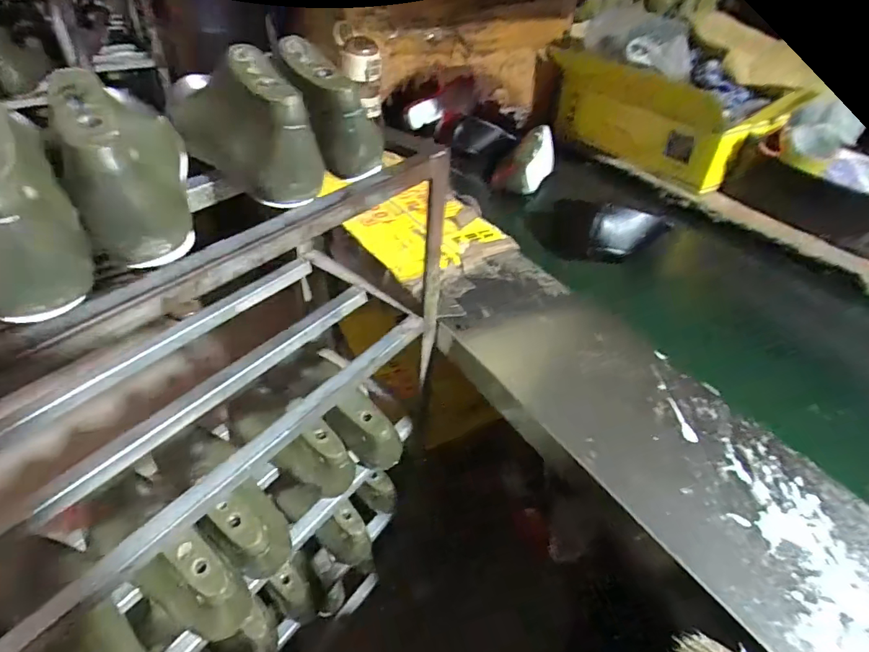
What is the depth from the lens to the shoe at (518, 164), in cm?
101.7
